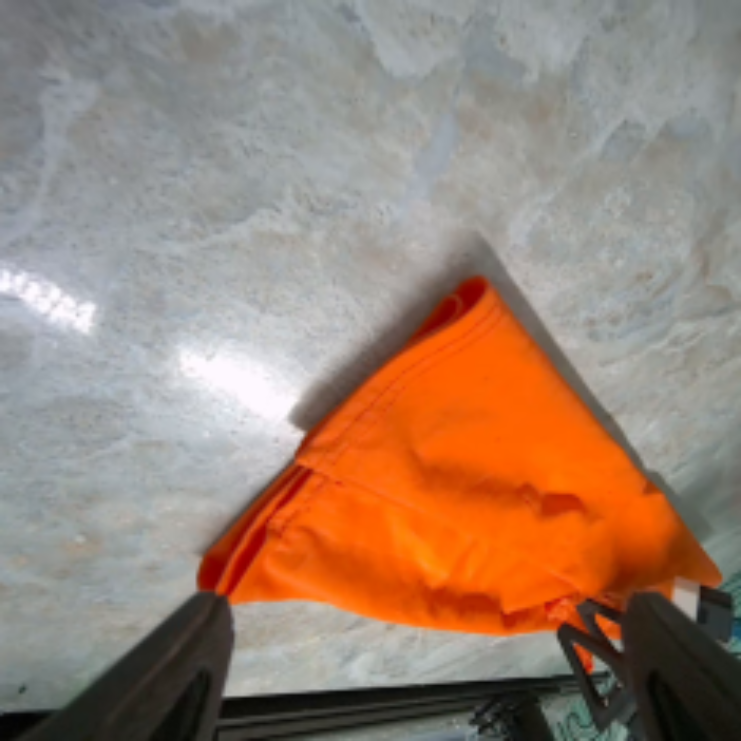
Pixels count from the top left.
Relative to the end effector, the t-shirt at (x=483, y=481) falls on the right.
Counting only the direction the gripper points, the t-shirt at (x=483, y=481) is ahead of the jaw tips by 0.137 m.
